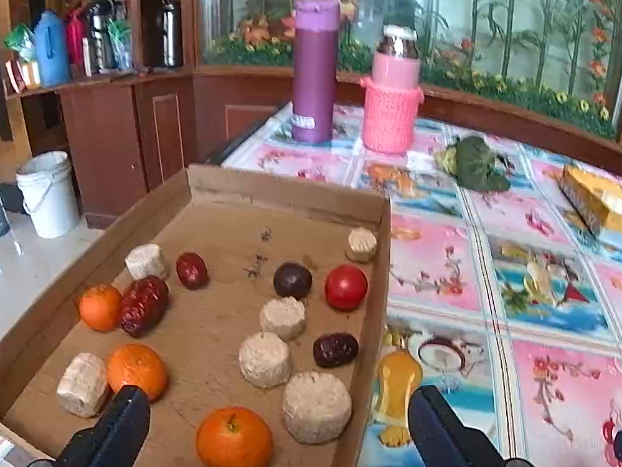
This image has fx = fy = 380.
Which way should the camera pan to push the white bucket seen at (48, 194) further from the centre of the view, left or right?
Right
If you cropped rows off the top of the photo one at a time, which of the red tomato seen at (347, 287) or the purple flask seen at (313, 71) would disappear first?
The purple flask
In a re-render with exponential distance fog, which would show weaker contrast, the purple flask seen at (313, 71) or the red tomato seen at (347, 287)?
The purple flask
